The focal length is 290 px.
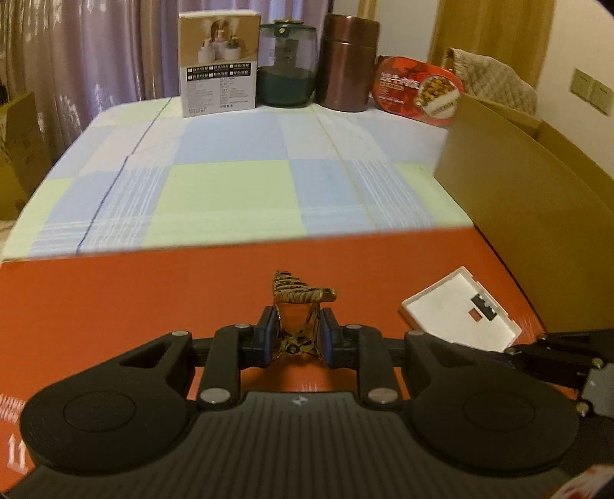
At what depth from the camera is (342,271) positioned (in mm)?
235

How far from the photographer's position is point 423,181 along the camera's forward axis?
35.4cm

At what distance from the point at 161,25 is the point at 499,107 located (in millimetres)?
1339

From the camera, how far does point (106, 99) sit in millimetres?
1063

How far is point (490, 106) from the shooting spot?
0.947 ft

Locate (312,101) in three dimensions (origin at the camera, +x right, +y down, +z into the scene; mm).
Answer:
(25, -292, 535)

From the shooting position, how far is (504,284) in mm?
238

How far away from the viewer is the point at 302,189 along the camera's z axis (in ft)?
1.020

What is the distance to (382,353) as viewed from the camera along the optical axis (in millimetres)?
81

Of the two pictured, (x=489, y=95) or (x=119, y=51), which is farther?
(x=119, y=51)

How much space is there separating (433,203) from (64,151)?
1.798 metres

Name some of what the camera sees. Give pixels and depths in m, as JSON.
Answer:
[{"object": "white carton", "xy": [219, 61], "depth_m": 0.389}, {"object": "tiger-striped hair clip", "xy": [299, 298], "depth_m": 0.140}, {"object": "brown canister", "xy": [347, 63], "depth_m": 0.451}, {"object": "checked tablecloth", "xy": [237, 176], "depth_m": 0.318}, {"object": "tall open cardboard box", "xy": [529, 192], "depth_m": 0.208}, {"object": "tray", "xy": [456, 311], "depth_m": 0.210}]

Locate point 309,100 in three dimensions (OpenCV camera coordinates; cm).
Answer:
(1.9, -29.5, 53.6)

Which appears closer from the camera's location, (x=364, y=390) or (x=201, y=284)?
(x=364, y=390)

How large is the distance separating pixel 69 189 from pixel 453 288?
452mm

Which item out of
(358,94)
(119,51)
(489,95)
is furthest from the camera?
(119,51)

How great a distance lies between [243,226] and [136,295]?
114mm

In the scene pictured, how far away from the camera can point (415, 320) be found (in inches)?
7.79
